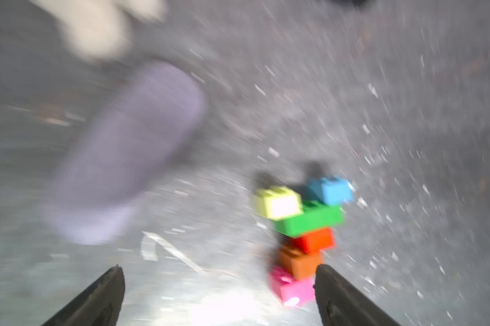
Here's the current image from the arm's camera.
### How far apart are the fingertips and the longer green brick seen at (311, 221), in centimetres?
13.3 centimetres

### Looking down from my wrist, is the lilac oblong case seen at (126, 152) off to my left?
yes

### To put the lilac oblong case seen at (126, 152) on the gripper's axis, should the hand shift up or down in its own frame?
up

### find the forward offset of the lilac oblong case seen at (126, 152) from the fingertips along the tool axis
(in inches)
3.2 inches

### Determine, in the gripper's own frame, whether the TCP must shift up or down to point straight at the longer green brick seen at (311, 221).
down

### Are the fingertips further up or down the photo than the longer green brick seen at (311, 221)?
down

